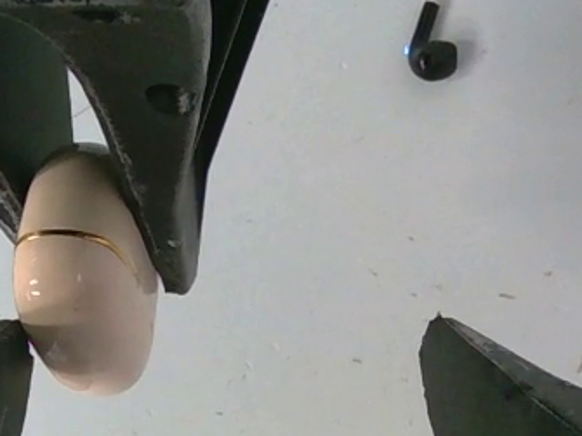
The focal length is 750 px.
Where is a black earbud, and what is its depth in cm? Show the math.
Position in the image: (429, 52)
Endpoints: (418, 22), (443, 79)
Size in the image = √((443 − 418)² + (79 − 22)²) = 62 px
Real size ≈ 2.5 cm
Distance = focal length × real size / size in the image = 750 × 2.5 / 62 = 30.2 cm
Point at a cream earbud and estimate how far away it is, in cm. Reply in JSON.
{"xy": [85, 284], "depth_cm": 13.8}
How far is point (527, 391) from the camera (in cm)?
10.3
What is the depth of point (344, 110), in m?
0.298
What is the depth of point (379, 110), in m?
0.295
